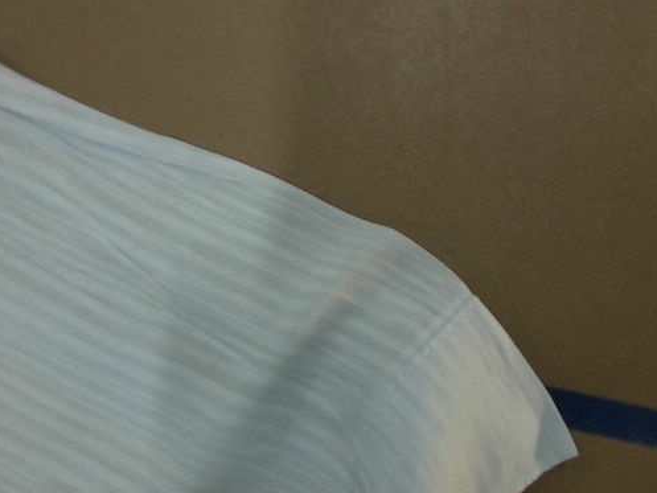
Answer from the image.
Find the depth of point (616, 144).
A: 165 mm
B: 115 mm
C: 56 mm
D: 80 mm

A

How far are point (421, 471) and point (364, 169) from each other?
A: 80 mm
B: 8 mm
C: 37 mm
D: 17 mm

A

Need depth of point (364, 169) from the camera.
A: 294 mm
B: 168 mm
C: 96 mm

B

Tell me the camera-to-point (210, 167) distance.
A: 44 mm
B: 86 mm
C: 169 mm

C

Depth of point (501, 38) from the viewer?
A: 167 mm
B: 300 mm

A

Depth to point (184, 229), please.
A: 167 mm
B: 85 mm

A

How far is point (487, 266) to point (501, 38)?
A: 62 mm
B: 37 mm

A

